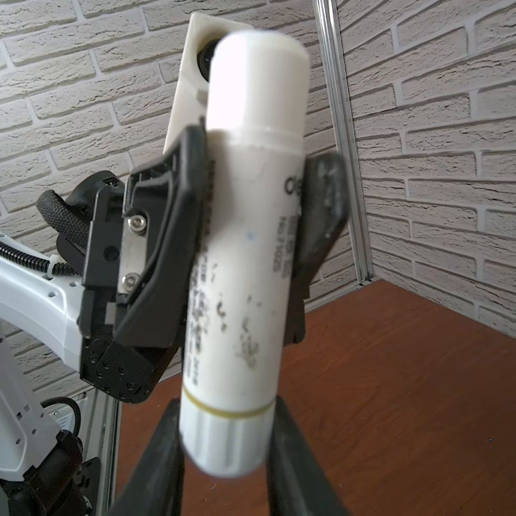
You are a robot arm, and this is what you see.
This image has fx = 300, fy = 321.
The white glue stick — real length? No need to be exact.
4 in
Please tell me the depth of the white glue stick as seen from the camera. No need to be exact.
2 in
